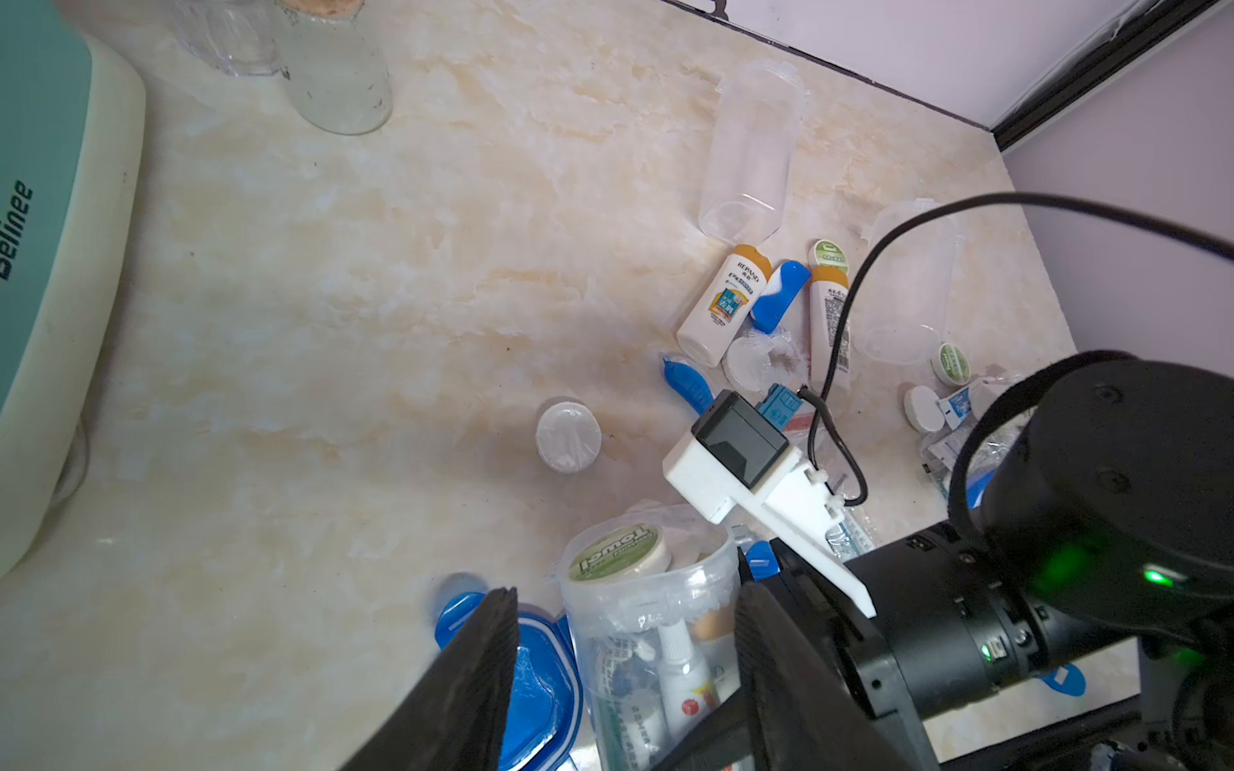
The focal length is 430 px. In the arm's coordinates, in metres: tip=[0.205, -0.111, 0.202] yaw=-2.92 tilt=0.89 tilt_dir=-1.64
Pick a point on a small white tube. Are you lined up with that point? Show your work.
Small white tube: at (681, 674)
Spot straight below the gripper: (515, 573)
Gap right in the picture ≈ 0.047 m
Gap up in the picture ≈ -0.028 m
Picture right, in the arm's axes = (cos(yaw), sin(yaw)) = (cos(-2.92), sin(-2.92)) = (-0.976, -0.220)
Picture up, in the arm's axes = (-sin(yaw), cos(yaw)) = (0.220, -0.976)
Move = gap right · picture right + gap up · picture up = 0.047 · (-0.976, -0.220) + (-0.028) · (0.220, -0.976) = (-0.052, 0.017) m
Goal = tip + move = (0.205, -0.111) + (-0.052, 0.017) = (0.153, -0.094) m
Length of the move = √((-0.052)² + 0.017²) = 0.055 m
Lined up (within 0.02 m)? 0.055 ≥ 0.02, so no
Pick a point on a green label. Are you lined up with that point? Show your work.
Green label: at (617, 551)
Spot straight below the gripper: (515, 573)
Gap right in the picture ≈ 0.027 m
Gap up in the picture ≈ 0.011 m
Picture right, in the arm's axes = (cos(yaw), sin(yaw)) = (cos(-2.92), sin(-2.92)) = (-0.976, -0.220)
Picture up, in the arm's axes = (-sin(yaw), cos(yaw)) = (0.220, -0.976)
Move = gap right · picture right + gap up · picture up = 0.027 · (-0.976, -0.220) + 0.011 · (0.220, -0.976) = (-0.024, -0.017) m
Goal = tip + move = (0.205, -0.111) + (-0.024, -0.017) = (0.181, -0.128) m
Length of the move = √((-0.024)² + (-0.017)²) = 0.029 m
Lined up (within 0.02 m)? 0.029 ≥ 0.02, so no
